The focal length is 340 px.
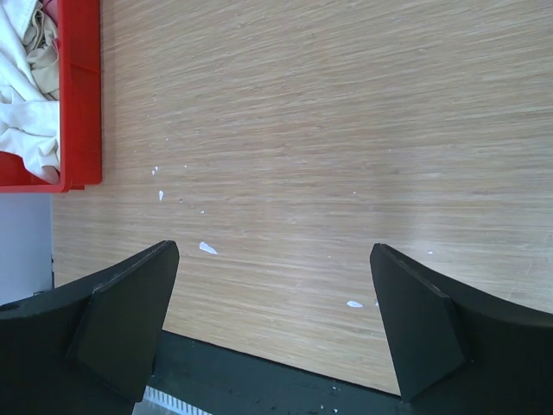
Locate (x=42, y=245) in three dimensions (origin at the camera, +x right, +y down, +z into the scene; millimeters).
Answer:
(-548, 90, 780)

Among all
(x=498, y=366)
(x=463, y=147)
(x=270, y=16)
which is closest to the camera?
(x=498, y=366)

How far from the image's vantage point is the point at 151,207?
0.562 meters

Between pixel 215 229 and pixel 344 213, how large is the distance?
0.197 m

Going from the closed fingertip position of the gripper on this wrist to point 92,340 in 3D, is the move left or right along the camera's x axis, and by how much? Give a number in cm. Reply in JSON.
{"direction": "left", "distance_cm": 4.3}

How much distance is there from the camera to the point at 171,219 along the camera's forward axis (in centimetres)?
53.9

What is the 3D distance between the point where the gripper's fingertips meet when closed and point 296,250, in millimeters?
282

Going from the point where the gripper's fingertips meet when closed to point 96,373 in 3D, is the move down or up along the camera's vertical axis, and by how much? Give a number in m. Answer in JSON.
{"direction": "down", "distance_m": 0.024}

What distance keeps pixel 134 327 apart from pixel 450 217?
320 mm

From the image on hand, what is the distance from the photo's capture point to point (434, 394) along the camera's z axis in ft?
0.290

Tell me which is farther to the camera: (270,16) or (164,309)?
(270,16)

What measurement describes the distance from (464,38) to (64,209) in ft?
2.459

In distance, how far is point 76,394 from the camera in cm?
7.9

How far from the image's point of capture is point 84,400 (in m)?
0.083

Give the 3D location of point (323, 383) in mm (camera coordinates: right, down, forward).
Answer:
(56, 216, 413)

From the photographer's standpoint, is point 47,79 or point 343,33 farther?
point 47,79

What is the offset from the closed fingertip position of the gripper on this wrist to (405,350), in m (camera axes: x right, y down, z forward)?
(0.044, 0.028, -0.041)

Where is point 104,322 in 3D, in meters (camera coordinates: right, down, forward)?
(-0.045, 0.030, 0.088)

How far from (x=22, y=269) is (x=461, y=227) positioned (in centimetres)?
87.2

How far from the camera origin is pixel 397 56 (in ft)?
1.173

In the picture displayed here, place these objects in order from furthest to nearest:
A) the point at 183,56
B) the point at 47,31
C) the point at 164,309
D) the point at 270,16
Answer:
the point at 47,31, the point at 183,56, the point at 270,16, the point at 164,309

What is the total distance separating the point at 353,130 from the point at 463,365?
1.106 feet

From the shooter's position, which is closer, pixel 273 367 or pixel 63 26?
pixel 273 367

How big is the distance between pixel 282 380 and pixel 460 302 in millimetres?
417

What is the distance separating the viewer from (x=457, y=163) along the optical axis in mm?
333

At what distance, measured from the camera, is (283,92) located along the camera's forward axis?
42.8 cm

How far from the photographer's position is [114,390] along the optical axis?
0.094 m
